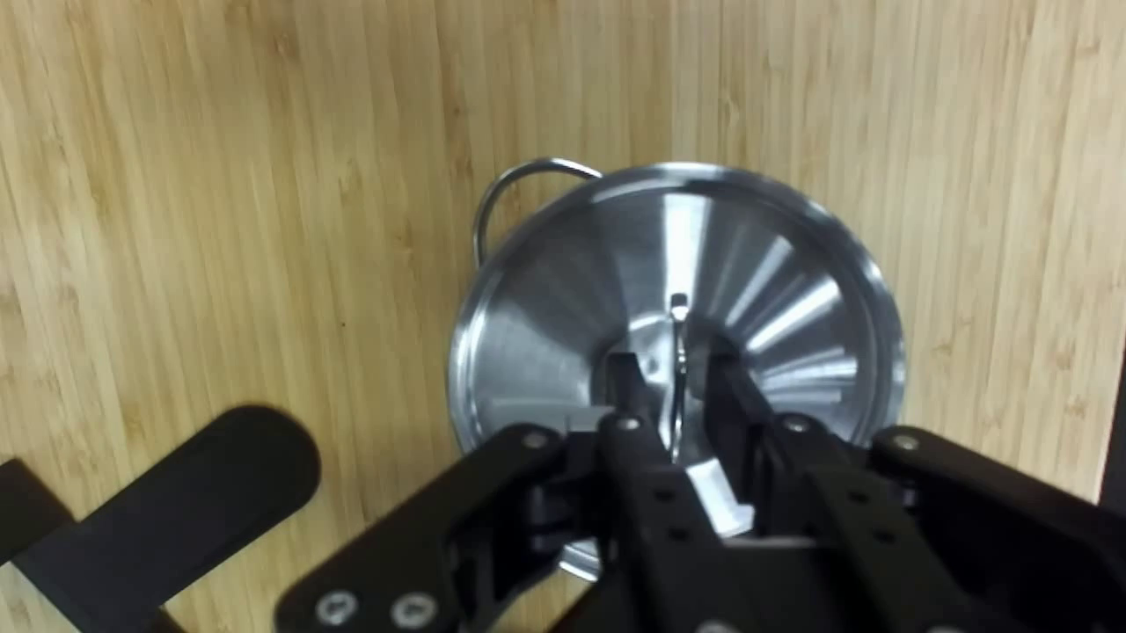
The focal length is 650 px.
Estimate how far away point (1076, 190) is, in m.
0.21
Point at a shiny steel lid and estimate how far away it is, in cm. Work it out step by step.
Position in the image: (682, 256)
Opposite edges: (481, 270), (899, 405)
Size in the image = √((899 − 481)² + (405 − 270)²) = 439 px
True size ≈ 12.0 cm
Depth = focal length × true size ÷ size in the image = 650 × 12.0 ÷ 439 = 17.8 cm
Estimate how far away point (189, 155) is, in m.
0.24
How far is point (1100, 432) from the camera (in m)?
0.23
